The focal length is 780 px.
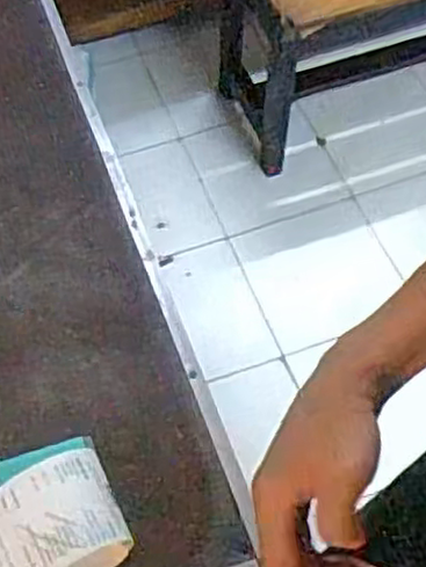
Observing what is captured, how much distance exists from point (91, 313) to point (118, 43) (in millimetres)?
1339

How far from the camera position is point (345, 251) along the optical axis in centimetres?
172.5

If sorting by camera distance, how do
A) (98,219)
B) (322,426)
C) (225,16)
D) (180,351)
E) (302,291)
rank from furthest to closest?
(225,16) > (302,291) > (98,219) > (180,351) > (322,426)

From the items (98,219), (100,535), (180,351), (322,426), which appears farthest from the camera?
(98,219)

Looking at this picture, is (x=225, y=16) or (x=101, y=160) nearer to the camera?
(x=101, y=160)

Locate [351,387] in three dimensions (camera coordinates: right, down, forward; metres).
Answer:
(0.080, 0.061, 0.471)

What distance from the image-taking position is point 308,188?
1.767 metres

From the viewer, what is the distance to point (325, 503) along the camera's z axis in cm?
46.2

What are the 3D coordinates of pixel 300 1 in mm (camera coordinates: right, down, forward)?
(160, -526, 1447)

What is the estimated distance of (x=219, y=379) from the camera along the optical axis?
1.546 metres

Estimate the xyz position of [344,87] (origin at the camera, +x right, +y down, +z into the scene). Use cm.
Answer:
(30.3, -45.9, 183.0)

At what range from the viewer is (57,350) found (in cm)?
70.0

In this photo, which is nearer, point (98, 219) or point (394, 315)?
point (394, 315)

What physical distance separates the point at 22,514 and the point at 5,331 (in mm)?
191

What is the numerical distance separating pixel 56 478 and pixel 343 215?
1.252 metres

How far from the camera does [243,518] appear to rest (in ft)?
2.059

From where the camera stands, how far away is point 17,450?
650 millimetres

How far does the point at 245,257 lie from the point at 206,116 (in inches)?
15.33

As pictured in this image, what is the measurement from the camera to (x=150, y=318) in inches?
28.15

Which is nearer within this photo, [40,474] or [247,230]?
[40,474]

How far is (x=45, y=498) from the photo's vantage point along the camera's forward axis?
57.7 cm

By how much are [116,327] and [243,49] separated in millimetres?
1308

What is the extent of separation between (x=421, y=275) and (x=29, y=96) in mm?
563
